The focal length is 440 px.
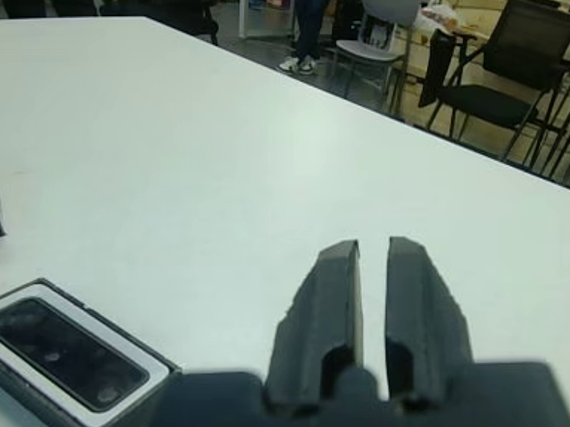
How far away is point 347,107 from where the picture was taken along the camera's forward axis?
697 mm

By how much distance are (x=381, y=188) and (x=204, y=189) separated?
184 millimetres

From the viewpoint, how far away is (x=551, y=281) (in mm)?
362

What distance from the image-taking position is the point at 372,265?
35.4 cm

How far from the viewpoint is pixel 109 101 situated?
0.576m

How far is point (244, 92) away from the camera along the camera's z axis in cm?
67.9

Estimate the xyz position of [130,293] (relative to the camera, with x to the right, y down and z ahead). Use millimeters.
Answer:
(-98, 53, 304)

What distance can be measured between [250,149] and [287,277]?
0.733ft

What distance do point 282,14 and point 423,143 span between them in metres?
3.980

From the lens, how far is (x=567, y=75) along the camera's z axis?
2.271m

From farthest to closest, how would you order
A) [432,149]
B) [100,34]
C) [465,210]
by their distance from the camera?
1. [100,34]
2. [432,149]
3. [465,210]

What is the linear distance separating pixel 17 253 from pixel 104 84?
35.3 cm

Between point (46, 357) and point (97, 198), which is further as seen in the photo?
point (97, 198)

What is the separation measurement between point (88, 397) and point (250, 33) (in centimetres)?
406.2

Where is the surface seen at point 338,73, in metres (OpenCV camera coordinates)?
(0.395, -1.004, 3.312)

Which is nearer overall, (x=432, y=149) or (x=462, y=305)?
(x=462, y=305)

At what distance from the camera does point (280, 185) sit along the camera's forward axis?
1.504ft

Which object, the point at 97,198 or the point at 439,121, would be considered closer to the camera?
the point at 97,198

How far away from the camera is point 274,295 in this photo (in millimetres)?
315

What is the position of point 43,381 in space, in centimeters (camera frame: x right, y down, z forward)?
(-10.8, 7.7, 21.6)

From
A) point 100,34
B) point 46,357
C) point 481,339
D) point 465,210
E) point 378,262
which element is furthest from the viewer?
point 100,34

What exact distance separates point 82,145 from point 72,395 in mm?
316

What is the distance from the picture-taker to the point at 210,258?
13.53 inches
